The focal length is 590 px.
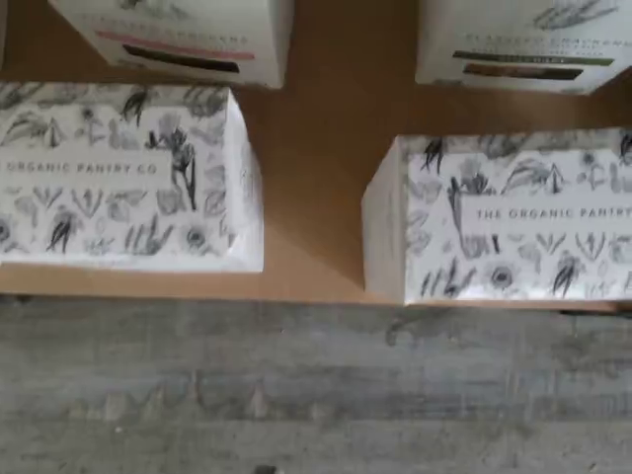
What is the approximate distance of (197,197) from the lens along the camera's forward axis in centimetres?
21.8

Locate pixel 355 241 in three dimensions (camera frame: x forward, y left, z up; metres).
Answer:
(0.406, -0.021, 0.004)

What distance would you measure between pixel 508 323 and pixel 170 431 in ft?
0.910

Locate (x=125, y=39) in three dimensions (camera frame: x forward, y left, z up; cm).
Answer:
(34.5, 11.4, 12.0)

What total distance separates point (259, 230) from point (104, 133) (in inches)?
5.54

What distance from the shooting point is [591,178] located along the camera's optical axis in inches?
8.73

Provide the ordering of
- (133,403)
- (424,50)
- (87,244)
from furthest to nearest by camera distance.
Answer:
(133,403) → (424,50) → (87,244)

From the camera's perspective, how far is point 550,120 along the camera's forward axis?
414 millimetres

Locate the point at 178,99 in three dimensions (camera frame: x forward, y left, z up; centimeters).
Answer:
(22.0, 5.4, 5.5)

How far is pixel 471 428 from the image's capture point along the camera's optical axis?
1.535 feet

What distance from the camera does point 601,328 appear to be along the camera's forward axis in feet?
1.574

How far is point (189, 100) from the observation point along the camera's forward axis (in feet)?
0.719

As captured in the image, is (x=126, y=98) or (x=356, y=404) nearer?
(x=126, y=98)

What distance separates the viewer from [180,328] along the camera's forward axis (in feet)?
1.533

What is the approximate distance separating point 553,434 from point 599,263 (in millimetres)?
296

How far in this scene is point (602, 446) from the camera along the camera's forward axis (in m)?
0.471

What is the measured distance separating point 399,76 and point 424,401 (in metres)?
0.247

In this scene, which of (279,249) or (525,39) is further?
(279,249)

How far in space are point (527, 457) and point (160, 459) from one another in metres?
0.283

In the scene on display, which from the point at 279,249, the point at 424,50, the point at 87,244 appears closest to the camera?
the point at 87,244

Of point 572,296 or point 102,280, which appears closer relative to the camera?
point 572,296

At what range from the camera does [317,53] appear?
41.1 centimetres

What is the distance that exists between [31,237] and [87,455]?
11.61 inches
